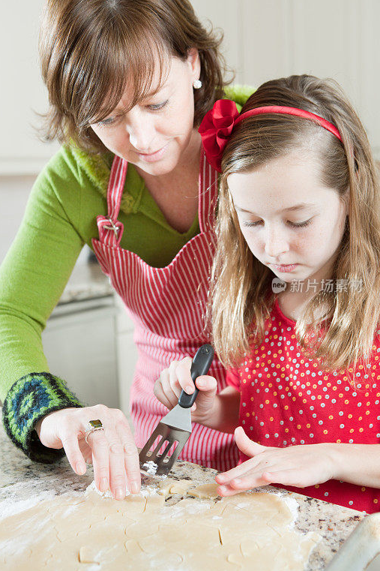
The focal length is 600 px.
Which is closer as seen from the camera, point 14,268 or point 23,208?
point 14,268

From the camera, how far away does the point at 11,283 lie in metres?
1.08

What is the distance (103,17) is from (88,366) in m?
1.56

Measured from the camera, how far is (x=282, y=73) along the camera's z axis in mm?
2562

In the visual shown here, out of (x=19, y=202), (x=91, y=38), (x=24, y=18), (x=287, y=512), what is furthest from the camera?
(x=19, y=202)

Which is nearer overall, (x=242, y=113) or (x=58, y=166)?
(x=242, y=113)

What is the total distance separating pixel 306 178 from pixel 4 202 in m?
1.95

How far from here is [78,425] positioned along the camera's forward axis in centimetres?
80

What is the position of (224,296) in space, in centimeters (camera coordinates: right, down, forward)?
(6, 2, 104)

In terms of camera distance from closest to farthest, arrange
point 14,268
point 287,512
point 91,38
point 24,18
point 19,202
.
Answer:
point 287,512, point 91,38, point 14,268, point 24,18, point 19,202

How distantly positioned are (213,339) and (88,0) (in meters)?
0.57

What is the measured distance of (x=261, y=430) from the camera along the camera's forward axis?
3.29 feet

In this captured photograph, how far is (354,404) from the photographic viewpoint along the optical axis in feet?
3.06

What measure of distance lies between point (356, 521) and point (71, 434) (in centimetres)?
36

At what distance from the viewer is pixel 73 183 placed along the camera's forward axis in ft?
3.65

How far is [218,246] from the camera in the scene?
103 cm

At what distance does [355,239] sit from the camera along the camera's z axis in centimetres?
90

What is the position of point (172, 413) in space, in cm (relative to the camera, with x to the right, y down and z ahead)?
(-2, 18, 84)

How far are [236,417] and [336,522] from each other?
417 millimetres

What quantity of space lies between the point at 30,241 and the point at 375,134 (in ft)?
5.46

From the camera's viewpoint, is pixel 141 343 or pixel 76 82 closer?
pixel 76 82

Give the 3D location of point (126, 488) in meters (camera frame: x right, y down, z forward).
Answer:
(-0.08, 0.25, 0.74)

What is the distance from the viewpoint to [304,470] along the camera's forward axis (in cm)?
73
